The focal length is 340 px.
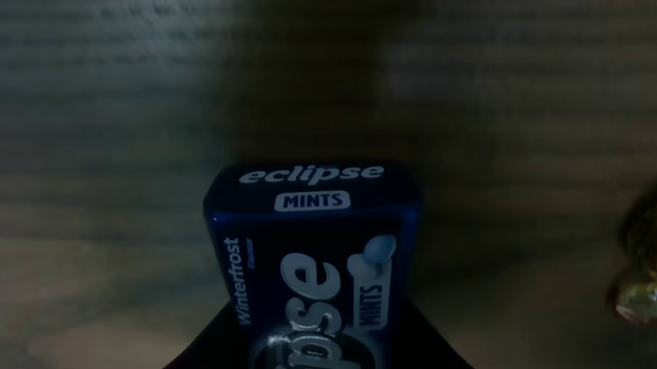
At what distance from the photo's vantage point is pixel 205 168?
7.8 cm

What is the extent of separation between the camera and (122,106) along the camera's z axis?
0.237 ft

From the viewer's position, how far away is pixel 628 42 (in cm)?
6.6

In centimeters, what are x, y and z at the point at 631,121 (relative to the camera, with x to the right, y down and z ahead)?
(6.5, -1.4, 7.3)

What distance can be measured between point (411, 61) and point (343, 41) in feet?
0.046

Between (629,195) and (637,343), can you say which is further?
(637,343)

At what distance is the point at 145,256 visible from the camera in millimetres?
89

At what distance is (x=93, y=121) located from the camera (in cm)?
7.3

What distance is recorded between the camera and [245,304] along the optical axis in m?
0.067

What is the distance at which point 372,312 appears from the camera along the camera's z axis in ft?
0.222

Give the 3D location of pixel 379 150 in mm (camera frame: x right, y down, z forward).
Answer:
(11, -8, 76)

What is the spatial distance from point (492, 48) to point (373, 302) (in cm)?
5.5

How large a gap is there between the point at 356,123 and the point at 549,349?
94 mm

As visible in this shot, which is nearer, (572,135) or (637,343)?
(572,135)

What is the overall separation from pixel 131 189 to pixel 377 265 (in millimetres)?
59

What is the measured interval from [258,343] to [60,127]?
63mm

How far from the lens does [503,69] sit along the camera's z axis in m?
0.069

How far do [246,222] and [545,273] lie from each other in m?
0.080

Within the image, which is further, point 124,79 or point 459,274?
point 459,274

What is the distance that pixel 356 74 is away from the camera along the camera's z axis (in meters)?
0.069

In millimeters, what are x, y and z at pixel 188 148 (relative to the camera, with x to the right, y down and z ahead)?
(-31, -8, 76)
